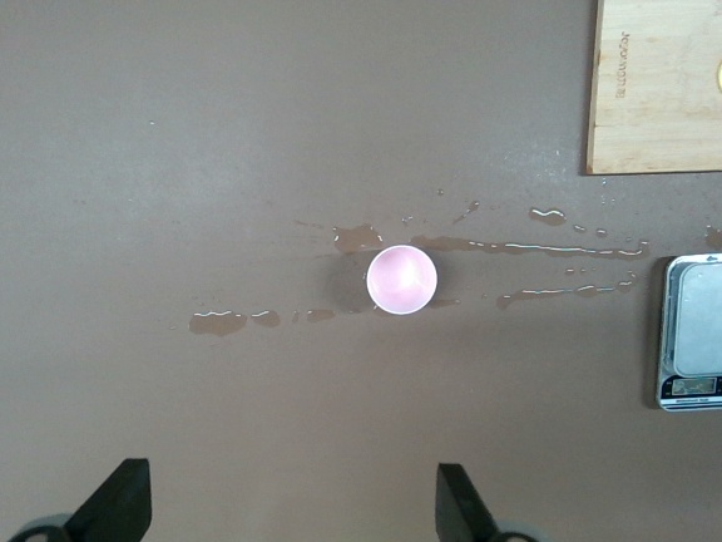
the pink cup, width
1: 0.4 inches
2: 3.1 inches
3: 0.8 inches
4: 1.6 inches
2
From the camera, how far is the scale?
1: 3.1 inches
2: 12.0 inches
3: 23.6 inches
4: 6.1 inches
3
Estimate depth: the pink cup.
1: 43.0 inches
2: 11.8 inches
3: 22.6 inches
3
